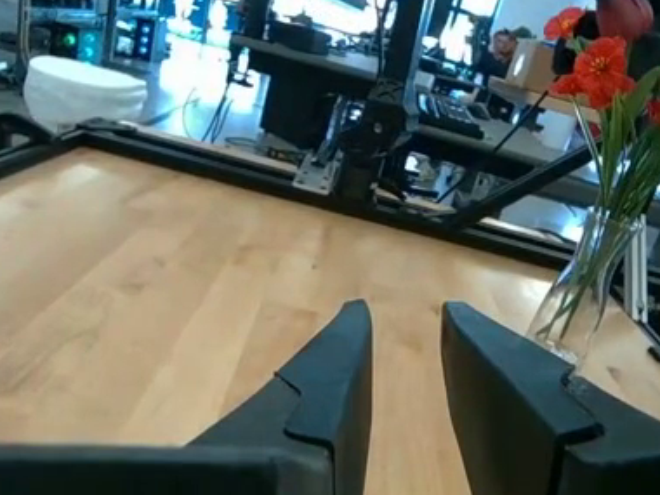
Question: is the spot at column 518, row 153 more distant from the lens than the spot at column 2, row 356
Answer: Yes.

Question: Can you tell if the spot at column 40, row 176 is closer to the camera than the spot at column 106, row 376?
Answer: No.

Question: Depth to the spot at column 622, row 396, please. Reply in plain English.
Answer: The camera is separated from the spot at column 622, row 396 by 48.5 cm.

Question: Q: distance between the spot at column 657, row 277 and the spot at column 221, row 193? Reply in plain English.
Answer: Straight-line distance, the spot at column 657, row 277 to the spot at column 221, row 193: 61.6 cm.

Question: Distance from the spot at column 40, row 176 to the spot at column 518, row 153? Reply in plain English.
Answer: The segment joining the spot at column 518, row 153 and the spot at column 40, row 176 has a length of 95.6 cm.

